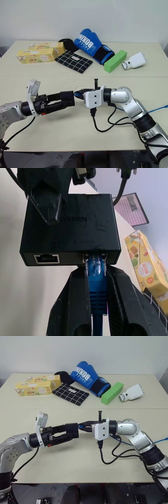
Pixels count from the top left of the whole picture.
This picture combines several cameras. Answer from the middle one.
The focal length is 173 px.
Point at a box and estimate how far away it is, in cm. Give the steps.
Position in the image: (71, 226)
Opposite edges: (23, 230), (117, 229)
Size in the image = sqrt((117 - 23)^2 + (230 - 229)^2) = 94 px
Real size: about 5.9 cm
Depth = focal length * real size / size in the image = 173 * 5.9 / 94 = 10.9 cm
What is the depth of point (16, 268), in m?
0.22
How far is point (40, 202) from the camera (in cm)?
8.9
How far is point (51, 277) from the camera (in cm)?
25.7
